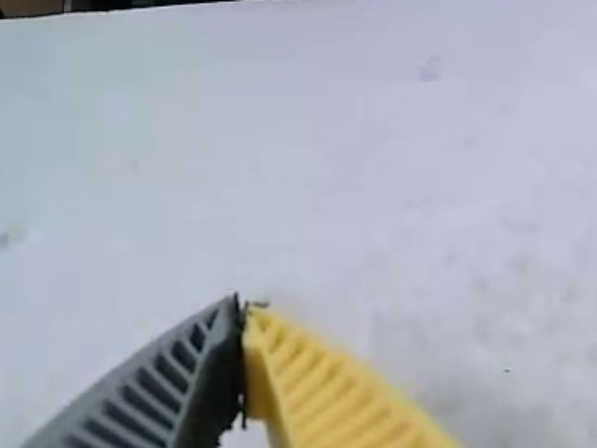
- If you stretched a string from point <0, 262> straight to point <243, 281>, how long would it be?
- 117 mm.
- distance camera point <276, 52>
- 445 mm.
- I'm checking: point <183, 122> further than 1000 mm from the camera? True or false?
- False.
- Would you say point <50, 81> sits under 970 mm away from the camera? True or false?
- True.
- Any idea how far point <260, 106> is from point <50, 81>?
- 135 mm.
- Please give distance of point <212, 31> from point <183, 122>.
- 93 mm.
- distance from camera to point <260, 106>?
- 409 mm.
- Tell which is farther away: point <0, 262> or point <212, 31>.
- Point <212, 31>.
